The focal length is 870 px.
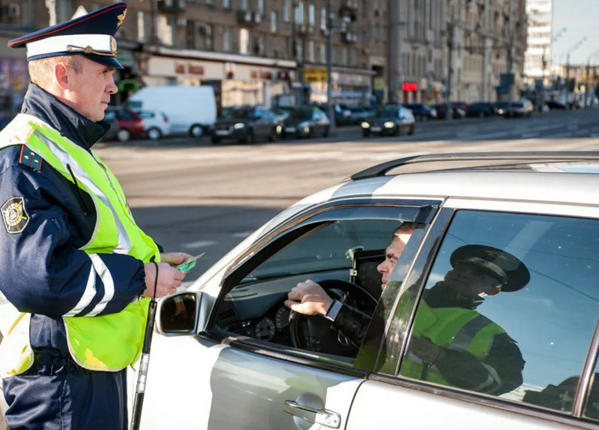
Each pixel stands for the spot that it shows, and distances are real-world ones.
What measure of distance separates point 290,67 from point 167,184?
144 ft

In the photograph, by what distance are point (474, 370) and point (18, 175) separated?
1246mm

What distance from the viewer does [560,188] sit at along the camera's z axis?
6.77 feet

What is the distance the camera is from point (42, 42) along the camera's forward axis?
2.40m

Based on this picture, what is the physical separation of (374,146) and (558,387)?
2786 cm

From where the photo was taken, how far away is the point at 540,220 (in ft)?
6.83

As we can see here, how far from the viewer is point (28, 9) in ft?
121

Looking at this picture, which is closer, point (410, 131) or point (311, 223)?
point (311, 223)

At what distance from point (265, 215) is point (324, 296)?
937 centimetres

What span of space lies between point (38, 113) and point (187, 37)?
47851 millimetres

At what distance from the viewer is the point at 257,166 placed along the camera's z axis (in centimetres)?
2120

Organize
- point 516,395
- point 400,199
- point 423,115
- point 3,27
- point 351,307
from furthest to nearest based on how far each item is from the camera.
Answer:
point 423,115 > point 3,27 > point 351,307 > point 400,199 > point 516,395

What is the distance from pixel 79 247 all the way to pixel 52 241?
0.54ft

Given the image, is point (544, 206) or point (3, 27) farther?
point (3, 27)

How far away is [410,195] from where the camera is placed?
237 cm

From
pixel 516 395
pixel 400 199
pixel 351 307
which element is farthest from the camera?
pixel 351 307

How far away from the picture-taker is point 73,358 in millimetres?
2311

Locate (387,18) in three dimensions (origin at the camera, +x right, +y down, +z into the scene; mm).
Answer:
(7899, -17657, 78188)

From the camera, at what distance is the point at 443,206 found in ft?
7.41

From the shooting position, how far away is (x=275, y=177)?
715 inches

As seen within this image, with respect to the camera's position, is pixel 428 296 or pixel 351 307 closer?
pixel 428 296

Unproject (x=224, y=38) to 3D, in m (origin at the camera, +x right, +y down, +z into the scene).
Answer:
(-4.50, -10.66, 52.34)

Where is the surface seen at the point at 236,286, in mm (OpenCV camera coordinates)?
(-230, 261, 3172)
